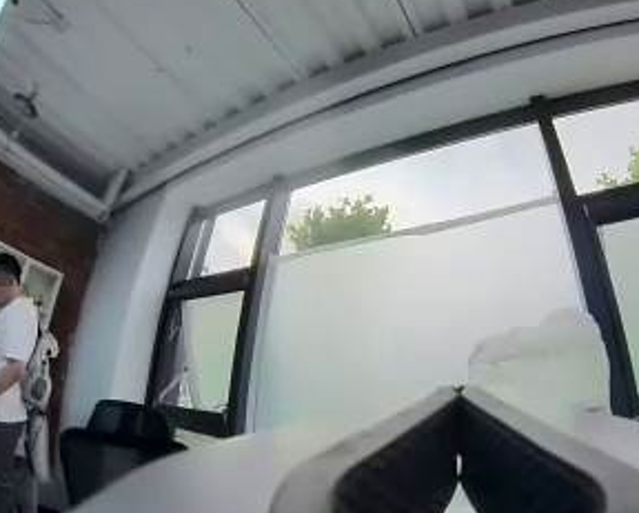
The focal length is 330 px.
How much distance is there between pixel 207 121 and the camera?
232.3cm

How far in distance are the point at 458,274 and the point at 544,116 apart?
34.02 inches

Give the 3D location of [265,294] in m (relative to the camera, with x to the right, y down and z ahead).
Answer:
(-0.311, 0.214, 2.013)

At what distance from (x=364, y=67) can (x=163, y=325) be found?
2.163m

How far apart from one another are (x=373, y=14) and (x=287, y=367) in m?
1.810

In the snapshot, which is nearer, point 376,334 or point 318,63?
point 376,334

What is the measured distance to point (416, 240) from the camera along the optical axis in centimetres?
153.8

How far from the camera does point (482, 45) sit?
1.228 metres

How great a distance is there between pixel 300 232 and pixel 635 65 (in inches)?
80.83

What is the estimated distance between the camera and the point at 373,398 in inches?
55.20

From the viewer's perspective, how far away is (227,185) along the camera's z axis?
2.500m

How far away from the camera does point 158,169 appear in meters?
2.690

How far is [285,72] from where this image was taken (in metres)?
1.848

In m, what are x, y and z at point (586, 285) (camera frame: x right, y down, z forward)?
(0.886, 0.124, 0.887)

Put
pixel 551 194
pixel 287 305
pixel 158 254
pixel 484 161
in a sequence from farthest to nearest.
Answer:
pixel 158 254 > pixel 287 305 > pixel 484 161 > pixel 551 194

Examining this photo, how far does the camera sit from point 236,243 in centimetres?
248.7

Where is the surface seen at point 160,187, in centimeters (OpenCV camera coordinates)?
(-131.0, -52.4, 280.1)

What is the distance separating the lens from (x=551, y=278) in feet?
3.503

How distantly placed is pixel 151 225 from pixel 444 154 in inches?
84.61

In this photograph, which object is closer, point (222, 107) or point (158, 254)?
point (222, 107)

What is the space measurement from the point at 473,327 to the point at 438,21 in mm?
1475

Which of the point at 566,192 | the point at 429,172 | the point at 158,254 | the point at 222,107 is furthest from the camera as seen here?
the point at 158,254
